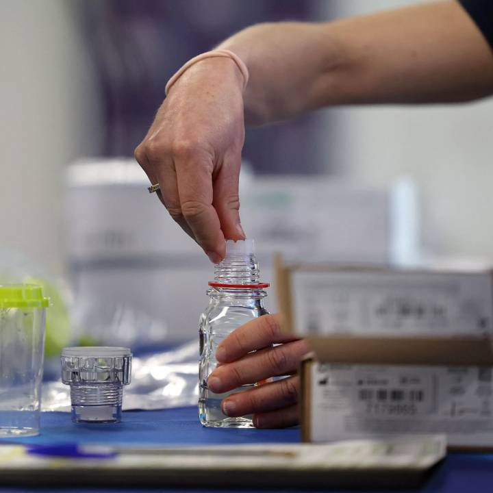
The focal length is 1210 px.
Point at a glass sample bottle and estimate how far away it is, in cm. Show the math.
Position in the image: (224, 319)
Edges: (209, 426), (242, 241)
Apparent span = sqrt((242 - 209)^2 + (426 - 241)^2) = 188 px
Physical span ≈ 12.3 cm
Distance from the camera = focal length * physical span / apparent span = 1210 * 12.3 / 188 = 79.2 cm
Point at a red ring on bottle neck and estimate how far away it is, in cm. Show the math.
Position in the image: (239, 285)
Edges: (209, 285), (269, 285)
Apparent span = 269 - 209 = 60 px
Physical span ≈ 4.0 cm
Distance from the camera = focal length * physical span / apparent span = 1210 * 4.0 / 60 = 80.7 cm
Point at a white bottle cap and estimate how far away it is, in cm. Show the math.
Position in the image: (239, 248)
Edges: (226, 249), (254, 246)
Apparent span = sqrt((254 - 226)^2 + (249 - 246)^2) = 28 px
Physical span ≈ 1.8 cm
Distance from the camera = focal length * physical span / apparent span = 1210 * 1.8 / 28 = 77.8 cm
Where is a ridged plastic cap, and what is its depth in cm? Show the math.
Position in the image: (96, 352)
Edges: (61, 351), (131, 352)
Apparent span = sqrt((131 - 61)^2 + (352 - 351)^2) = 70 px
Physical span ≈ 4.3 cm
Distance from the camera = focal length * physical span / apparent span = 1210 * 4.3 / 70 = 74.3 cm
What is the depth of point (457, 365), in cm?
66.2
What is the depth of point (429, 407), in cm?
66.5
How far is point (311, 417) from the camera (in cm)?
66.7
